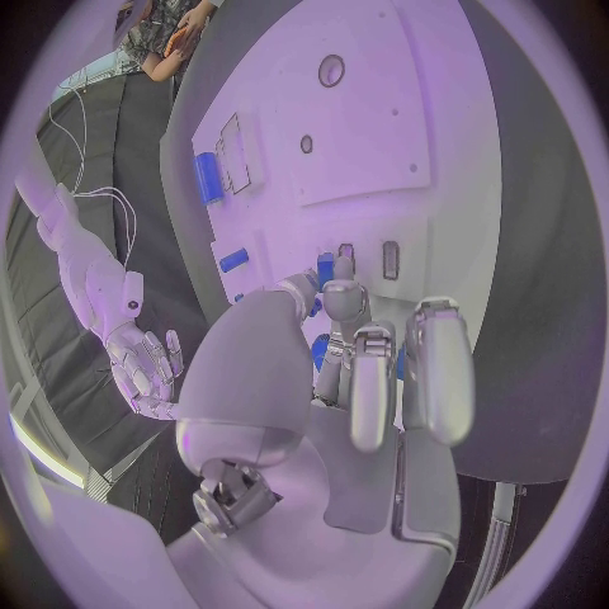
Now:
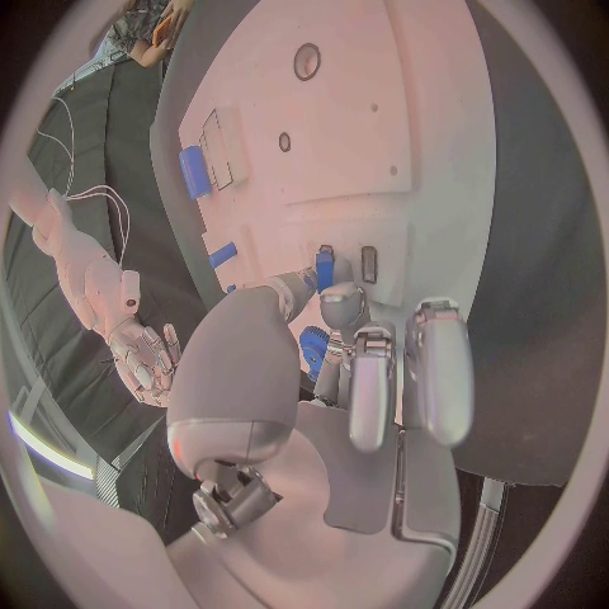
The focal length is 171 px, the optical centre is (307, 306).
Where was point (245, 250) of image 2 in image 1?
[257, 255]
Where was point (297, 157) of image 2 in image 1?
[319, 159]
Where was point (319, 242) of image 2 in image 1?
[338, 242]
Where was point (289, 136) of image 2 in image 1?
[312, 138]
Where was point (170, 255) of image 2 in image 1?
[173, 268]
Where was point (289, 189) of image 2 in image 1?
[310, 189]
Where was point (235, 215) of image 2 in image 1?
[248, 220]
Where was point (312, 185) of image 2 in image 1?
[334, 184]
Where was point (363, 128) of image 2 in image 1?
[385, 130]
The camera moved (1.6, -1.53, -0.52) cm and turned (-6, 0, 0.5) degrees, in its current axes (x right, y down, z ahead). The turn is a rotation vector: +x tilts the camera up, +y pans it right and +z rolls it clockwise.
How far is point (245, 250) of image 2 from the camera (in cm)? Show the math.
Same point in image 1: (257, 255)
Lens distortion: too large to triangulate
Estimated depth ≈ 20.6 cm
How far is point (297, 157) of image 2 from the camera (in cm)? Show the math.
Same point in image 1: (319, 159)
Lens distortion: too large to triangulate
Estimated depth ≈ 11.0 cm
